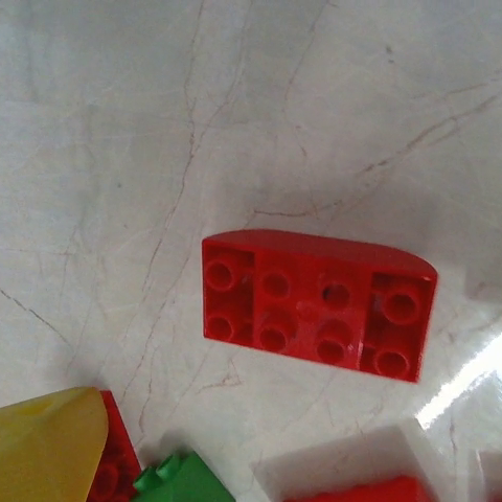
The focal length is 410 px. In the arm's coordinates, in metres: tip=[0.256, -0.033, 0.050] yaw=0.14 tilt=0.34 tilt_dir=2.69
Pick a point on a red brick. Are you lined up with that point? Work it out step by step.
Red brick: at (317, 302)
Spot straight below the gripper: (327, 360)
Offset right in the picture ≈ -0.003 m
Offset up in the picture ≈ 0.017 m
Picture right, in the arm's axes = (cos(yaw), sin(yaw)) = (cos(0.14), sin(0.14)) = (0.990, 0.140)
Picture up, in the arm's axes = (-sin(yaw), cos(yaw)) = (-0.140, 0.990)
Move = offset right · picture right + offset up · picture up = -0.003 · (0.990, 0.140) + 0.017 · (-0.140, 0.990) = (-0.005, 0.016) m
New position = tip + move = (0.256, -0.033) + (-0.005, 0.016) = (0.251, -0.017) m
Length of the move = √((-0.005)² + 0.016²) = 0.017 m
Lined up (within 0.02 m)? 0.017 < 0.02, so yes
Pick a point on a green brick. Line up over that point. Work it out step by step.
Green brick: at (179, 480)
Spot straight below the gripper: (327, 360)
Offset right in the picture ≈ -0.062 m
Offset up in the picture ≈ -0.069 m
Picture right, in the arm's axes = (cos(yaw), sin(yaw)) = (cos(0.14), sin(0.14)) = (0.990, 0.140)
Picture up, in the arm's axes = (-sin(yaw), cos(yaw)) = (-0.140, 0.990)
Move = offset right · picture right + offset up · picture up = -0.062 · (0.990, 0.140) + (-0.069) · (-0.140, 0.990) = (-0.052, -0.077) m
New position = tip + move = (0.256, -0.033) + (-0.052, -0.077) = (0.204, -0.110) m
Length of the move = √((-0.052)² + (-0.077)²) = 0.093 m
Lined up to begin with (within 0.02 m)? 0.093 ≥ 0.02, so no
